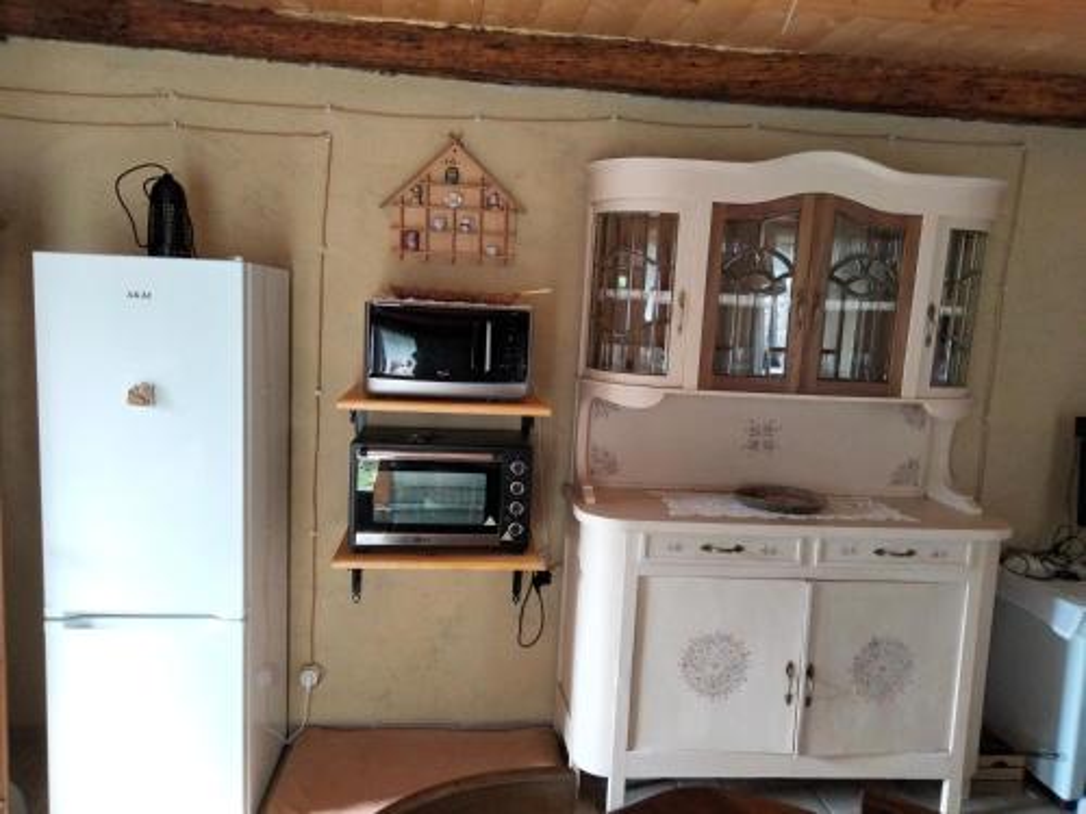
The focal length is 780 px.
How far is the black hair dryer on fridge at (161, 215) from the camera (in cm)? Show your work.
Edges: (137, 163), (178, 257)
True size ≈ 27.0 cm
Size in the image = √((178 - 137)² + (257 - 163)²) = 103 px
Distance = focal length · true size / size in the image = 780 · 27.0 / 103 = 204.5 cm
